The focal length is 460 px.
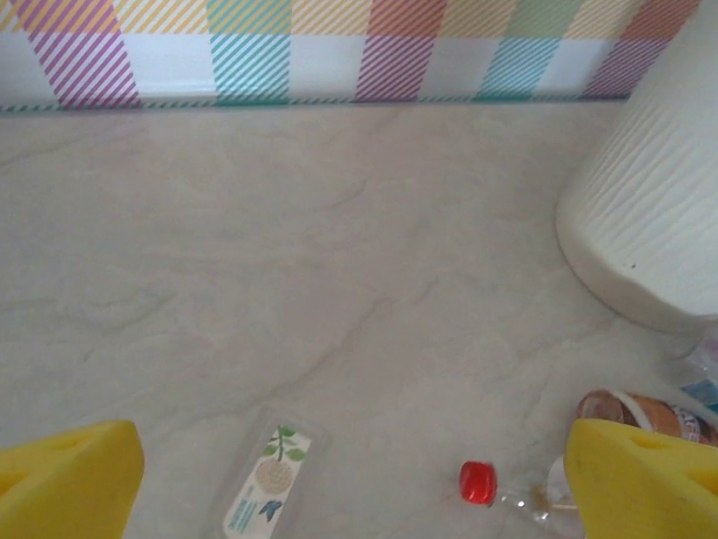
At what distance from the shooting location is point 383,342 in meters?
0.429

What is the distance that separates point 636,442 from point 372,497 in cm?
32.2

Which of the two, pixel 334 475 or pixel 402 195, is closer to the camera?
pixel 334 475

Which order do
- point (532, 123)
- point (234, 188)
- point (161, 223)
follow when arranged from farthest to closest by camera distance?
point (532, 123), point (234, 188), point (161, 223)

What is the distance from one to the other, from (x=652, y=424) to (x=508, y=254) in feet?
0.685

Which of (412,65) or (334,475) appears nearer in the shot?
(334,475)

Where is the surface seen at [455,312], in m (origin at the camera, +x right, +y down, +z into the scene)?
(0.096, 0.043, 0.458)

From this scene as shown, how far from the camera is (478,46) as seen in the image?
1.887 feet

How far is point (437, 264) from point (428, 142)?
0.576ft

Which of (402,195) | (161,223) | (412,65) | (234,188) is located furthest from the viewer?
(412,65)

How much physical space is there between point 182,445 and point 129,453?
0.303 metres

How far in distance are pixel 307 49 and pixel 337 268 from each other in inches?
10.39

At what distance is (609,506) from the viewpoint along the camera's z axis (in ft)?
0.263

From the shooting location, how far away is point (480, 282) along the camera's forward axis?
0.481 metres

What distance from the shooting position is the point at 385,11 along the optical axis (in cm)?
50.8

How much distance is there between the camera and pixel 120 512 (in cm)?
8.5

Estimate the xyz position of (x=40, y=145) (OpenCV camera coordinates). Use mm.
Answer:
(-335, -131, 474)

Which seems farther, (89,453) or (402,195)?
(402,195)

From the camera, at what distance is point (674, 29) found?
61.9 centimetres

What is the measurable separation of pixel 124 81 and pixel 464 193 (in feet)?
1.332

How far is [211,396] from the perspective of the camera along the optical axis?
14.95 inches

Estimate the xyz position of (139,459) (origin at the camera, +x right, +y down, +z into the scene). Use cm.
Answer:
(-4.5, 3.9, 9.3)

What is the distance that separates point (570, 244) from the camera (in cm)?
50.4
